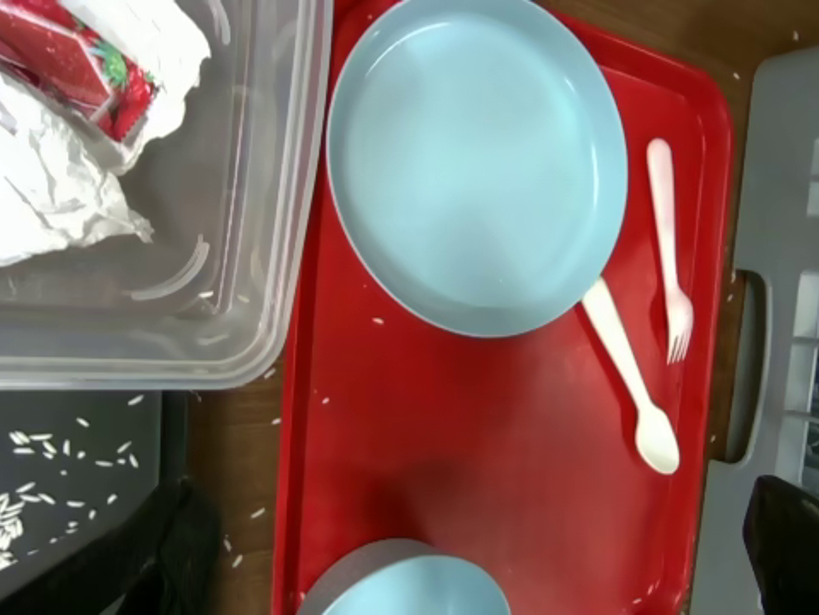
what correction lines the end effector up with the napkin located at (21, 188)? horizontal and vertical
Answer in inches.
6.3 left, 1.0 up
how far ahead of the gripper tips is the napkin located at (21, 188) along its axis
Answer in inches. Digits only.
4.6
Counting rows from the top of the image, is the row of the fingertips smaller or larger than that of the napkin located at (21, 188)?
larger
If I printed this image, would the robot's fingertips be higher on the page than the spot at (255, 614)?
yes
